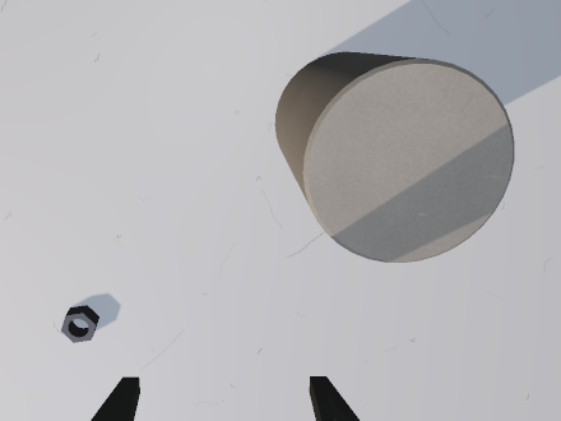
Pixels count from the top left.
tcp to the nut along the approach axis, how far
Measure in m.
0.072

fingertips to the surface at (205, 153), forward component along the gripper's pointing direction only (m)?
0.076

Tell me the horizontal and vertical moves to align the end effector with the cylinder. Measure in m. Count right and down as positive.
(0.039, -0.061)

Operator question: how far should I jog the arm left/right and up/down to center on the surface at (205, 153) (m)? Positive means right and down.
(-0.007, -0.044)

